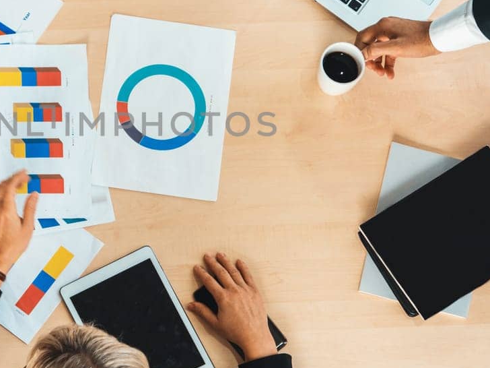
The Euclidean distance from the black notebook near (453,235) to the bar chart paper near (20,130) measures 0.74 m.
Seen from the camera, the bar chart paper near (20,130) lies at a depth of 1.61 m.
